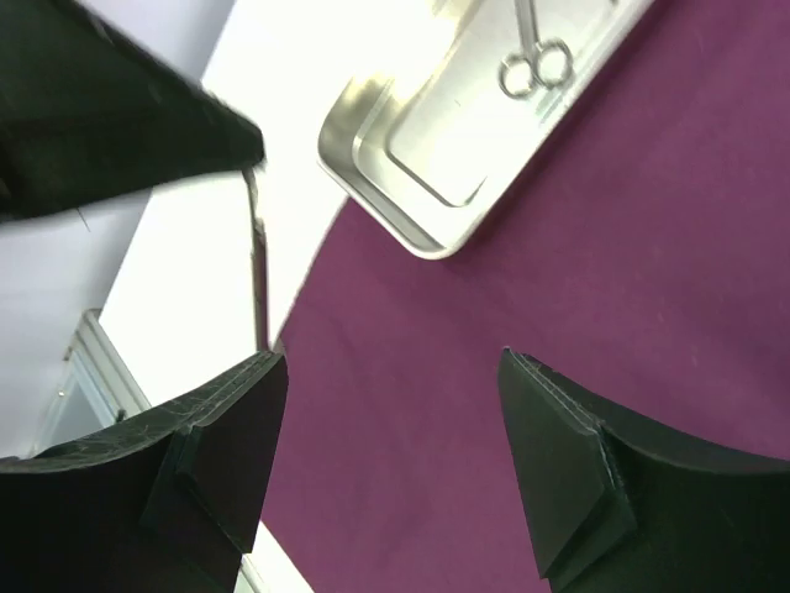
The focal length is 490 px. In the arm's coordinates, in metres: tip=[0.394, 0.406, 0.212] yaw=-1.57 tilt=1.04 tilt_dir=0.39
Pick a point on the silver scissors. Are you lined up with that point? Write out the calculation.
Silver scissors: pixel (533, 50)
Going straight down, the gripper lands at: (554, 339)
Error right in the picture ≈ -0.008 m
Error up in the picture ≈ 0.194 m
Picture right, in the arm's axes = (cos(yaw), sin(yaw)) = (cos(-1.57), sin(-1.57)) = (0.001, -1.000)
Picture up, in the arm's axes = (-sin(yaw), cos(yaw)) = (1.000, 0.001)
Move = error right × picture right + error up × picture up = -0.008 × (0.001, -1.000) + 0.194 × (1.000, 0.001) = (0.194, 0.008) m
Target = tip + move = (0.394, 0.406) + (0.194, 0.008) = (0.588, 0.414) m
Distance to move = √(0.194² + 0.008²) = 0.194 m
Lined up (within 0.02 m)? 0.194 ≥ 0.02, so no
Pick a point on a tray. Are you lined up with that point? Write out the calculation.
Tray: pixel (424, 138)
Going straight down, the gripper lands at: (554, 339)
Error right in the picture ≈ -0.095 m
Error up in the picture ≈ 0.151 m
Picture right, in the arm's axes = (cos(yaw), sin(yaw)) = (cos(-1.57), sin(-1.57)) = (0.001, -1.000)
Picture up, in the arm's axes = (-sin(yaw), cos(yaw)) = (1.000, 0.001)
Move = error right × picture right + error up × picture up = -0.095 × (0.001, -1.000) + 0.151 × (1.000, 0.001) = (0.151, 0.095) m
Target = tip + move = (0.394, 0.406) + (0.151, 0.095) = (0.545, 0.501) m
Distance to move = √(0.151² + 0.095²) = 0.178 m
Lined up (within 0.02 m)? 0.178 ≥ 0.02, so no
